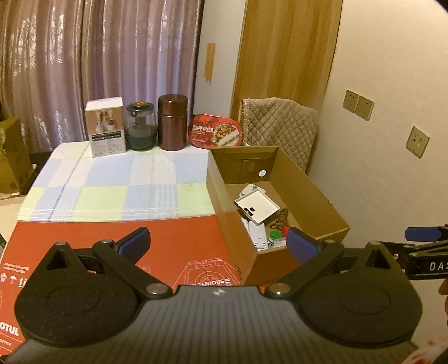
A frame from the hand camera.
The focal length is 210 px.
**Question:** What's the minimum gripper opening that fits around the brown canister @ (171, 115) (inches)?
**Answer:** The real-world width of the brown canister @ (171, 115) is close to 4.1 in.

**Question:** Checking: how far is the red food pack @ (207, 130) from my camera right now (inches)?
**Answer:** The red food pack @ (207, 130) lies at roughly 30.1 in from the camera.

**Question:** Please tell me the depth of the brown canister @ (171, 115) as seen from the camera. Answer in inches.
**Answer:** The camera is separated from the brown canister @ (171, 115) by 27.0 in.

